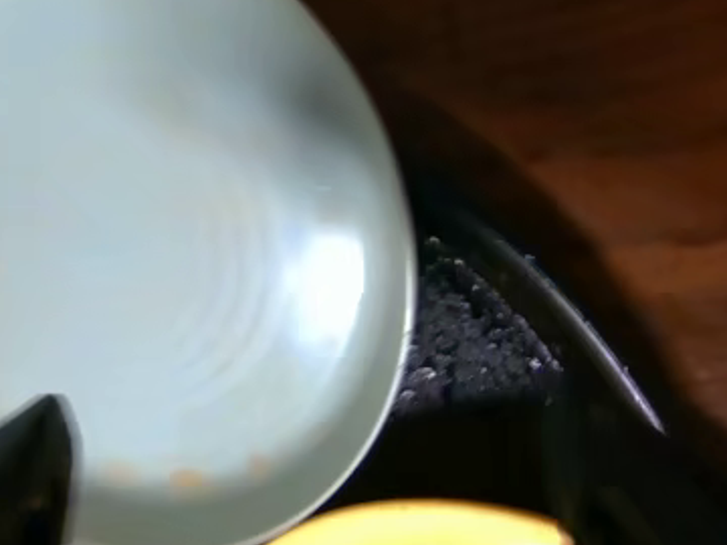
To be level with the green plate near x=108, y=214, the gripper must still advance 3.9 in.
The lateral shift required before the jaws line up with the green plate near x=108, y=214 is 2.1 in to the left.
